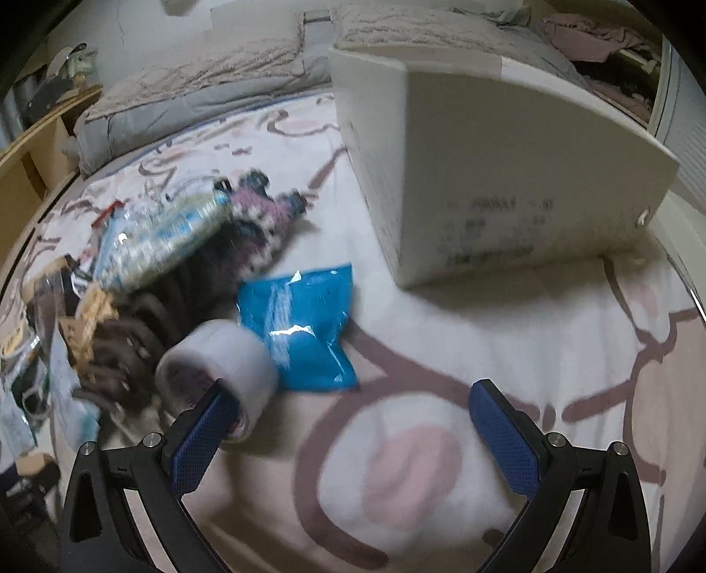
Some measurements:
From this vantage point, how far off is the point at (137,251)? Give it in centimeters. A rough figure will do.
About 11 centimeters
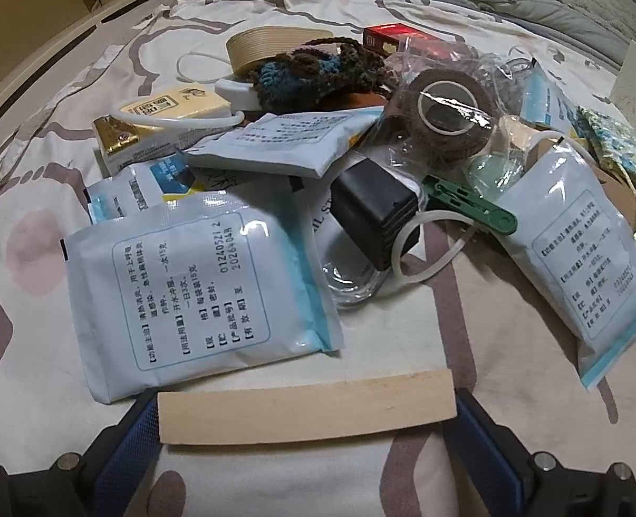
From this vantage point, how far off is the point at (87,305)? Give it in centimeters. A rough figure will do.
About 10 centimeters
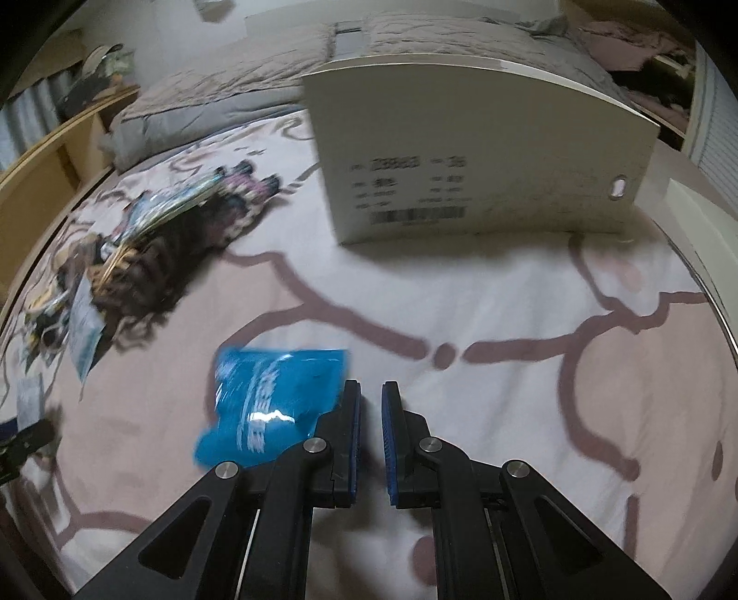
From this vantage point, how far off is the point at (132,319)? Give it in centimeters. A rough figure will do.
About 17 centimeters
